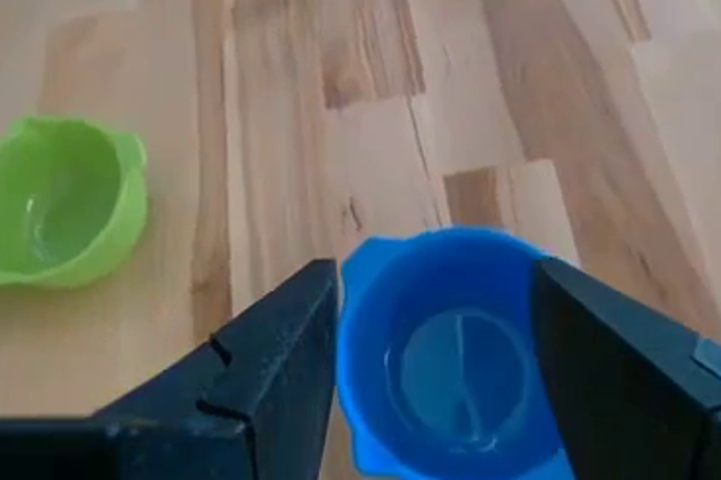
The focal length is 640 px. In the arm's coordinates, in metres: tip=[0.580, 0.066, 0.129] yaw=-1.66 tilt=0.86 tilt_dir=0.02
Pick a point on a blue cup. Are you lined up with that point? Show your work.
Blue cup: at (450, 360)
Spot straight below the gripper: (456, 398)
Gap right in the picture ≈ -0.001 m
Gap up in the picture ≈ 0.013 m
Picture right, in the arm's axes = (cos(yaw), sin(yaw)) = (cos(-1.66), sin(-1.66)) = (-0.089, -0.996)
Picture up, in the arm's axes = (-sin(yaw), cos(yaw)) = (0.996, -0.089)
Move = gap right × picture right + gap up × picture up = -0.001 × (-0.089, -0.996) + 0.013 × (0.996, -0.089) = (0.013, 0.000) m
New position = tip + move = (0.580, 0.066) + (0.013, 0.000) = (0.593, 0.066) m
Distance to move = √(0.013² + 0.000²) = 0.013 m
Lined up (within 0.02 m)? 0.013 < 0.02, so yes
